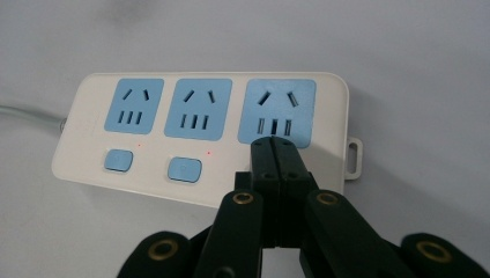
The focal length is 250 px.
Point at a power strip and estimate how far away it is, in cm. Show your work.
Location: (162, 127)
Endpoints: (200, 73), (200, 204)
Size in the image = 204 - 73 = 131 px
Real size ≈ 6.9 cm
Depth = focal length * real size / size in the image = 250 * 6.9 / 131 = 13.2 cm
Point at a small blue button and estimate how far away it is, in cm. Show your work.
Location: (184, 167)
Endpoints: (182, 181), (186, 158)
Size in the image = sqrt((186 - 182)^2 + (181 - 158)^2) = 23 px
Real size ≈ 1.1 cm
Depth = focal length * real size / size in the image = 250 * 1.1 / 23 = 12.0 cm
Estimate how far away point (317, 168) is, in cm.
10.7
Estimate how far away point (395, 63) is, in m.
0.14
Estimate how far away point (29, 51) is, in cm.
24.2
